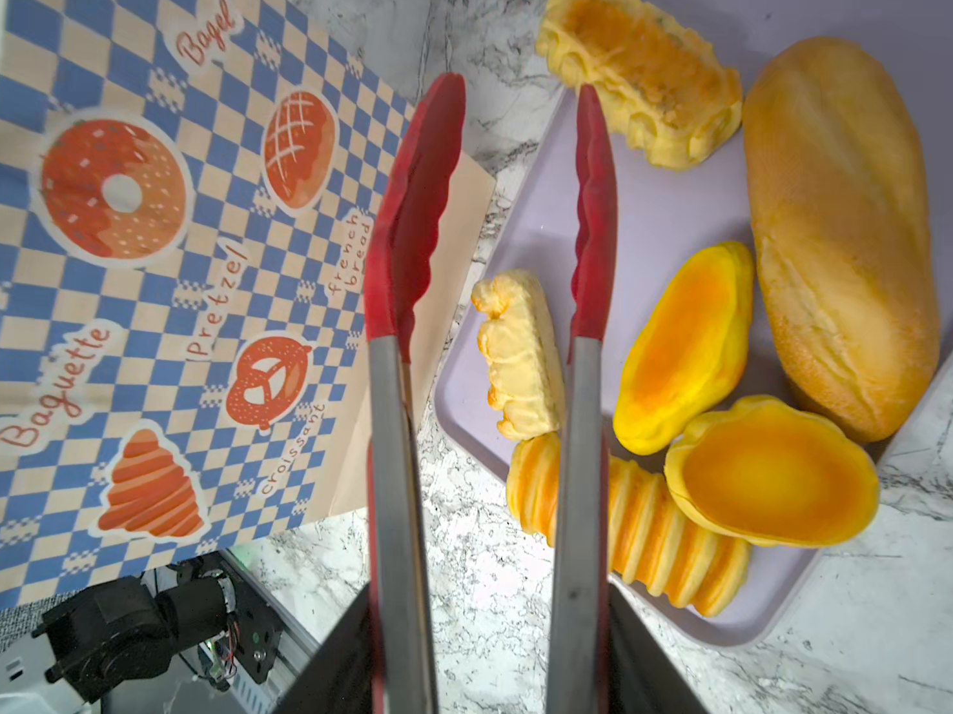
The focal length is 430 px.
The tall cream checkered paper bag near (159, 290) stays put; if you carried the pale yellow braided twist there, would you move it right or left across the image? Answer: left
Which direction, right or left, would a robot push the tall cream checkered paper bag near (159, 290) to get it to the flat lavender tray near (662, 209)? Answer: right
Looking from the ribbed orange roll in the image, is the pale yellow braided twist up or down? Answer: up
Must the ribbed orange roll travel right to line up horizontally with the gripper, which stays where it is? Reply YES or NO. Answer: NO
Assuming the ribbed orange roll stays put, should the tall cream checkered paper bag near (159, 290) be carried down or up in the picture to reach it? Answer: down
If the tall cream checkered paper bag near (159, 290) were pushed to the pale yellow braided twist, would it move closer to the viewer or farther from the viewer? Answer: farther
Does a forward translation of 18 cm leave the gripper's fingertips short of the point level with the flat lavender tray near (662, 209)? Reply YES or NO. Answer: YES
